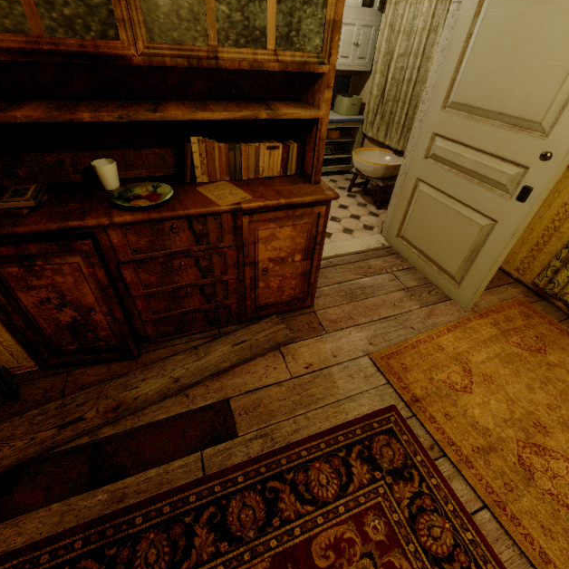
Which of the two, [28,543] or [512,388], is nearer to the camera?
[28,543]

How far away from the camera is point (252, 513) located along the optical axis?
1.31m

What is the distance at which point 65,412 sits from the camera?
157 cm

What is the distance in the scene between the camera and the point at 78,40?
1037 millimetres

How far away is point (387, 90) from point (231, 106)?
9.84ft

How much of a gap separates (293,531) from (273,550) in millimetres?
105

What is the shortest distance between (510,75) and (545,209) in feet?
4.11

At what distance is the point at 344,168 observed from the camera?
4.62 metres

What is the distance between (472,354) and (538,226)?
141 cm

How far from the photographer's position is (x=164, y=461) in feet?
4.84

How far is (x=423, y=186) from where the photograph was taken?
8.30ft

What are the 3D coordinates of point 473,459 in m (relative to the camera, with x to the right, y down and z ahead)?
(1.00, 0.92, 1.52)

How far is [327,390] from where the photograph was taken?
1793mm

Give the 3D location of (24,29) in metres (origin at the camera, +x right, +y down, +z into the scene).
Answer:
(-0.89, -0.87, 0.99)

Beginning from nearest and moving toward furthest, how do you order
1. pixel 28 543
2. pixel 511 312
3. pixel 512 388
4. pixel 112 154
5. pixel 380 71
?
1. pixel 28 543
2. pixel 112 154
3. pixel 512 388
4. pixel 511 312
5. pixel 380 71

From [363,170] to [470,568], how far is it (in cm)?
354

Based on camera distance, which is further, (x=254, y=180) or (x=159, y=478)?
(x=254, y=180)

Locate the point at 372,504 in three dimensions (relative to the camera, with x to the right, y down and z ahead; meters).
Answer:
(0.41, 1.03, 1.36)

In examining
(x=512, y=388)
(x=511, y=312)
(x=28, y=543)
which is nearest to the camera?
(x=28, y=543)

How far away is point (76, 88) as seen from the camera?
1.43m

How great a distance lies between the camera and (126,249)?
4.92ft

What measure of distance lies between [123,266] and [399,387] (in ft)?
5.77

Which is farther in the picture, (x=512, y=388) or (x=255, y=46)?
(x=512, y=388)
